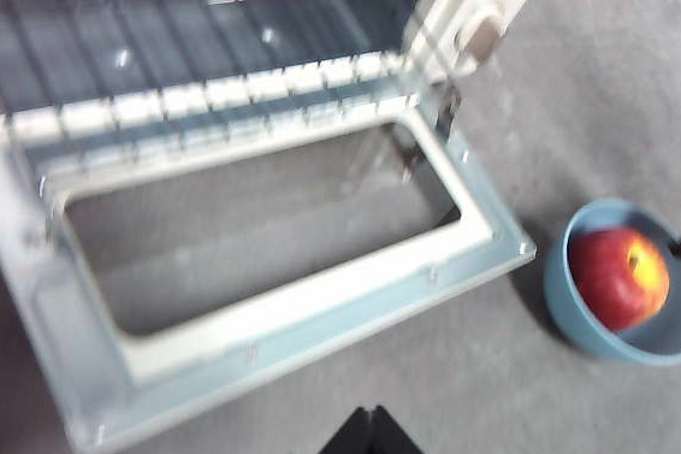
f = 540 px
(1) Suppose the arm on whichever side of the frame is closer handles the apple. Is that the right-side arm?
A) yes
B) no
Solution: A
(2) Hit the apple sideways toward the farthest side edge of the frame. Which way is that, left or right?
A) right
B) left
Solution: B
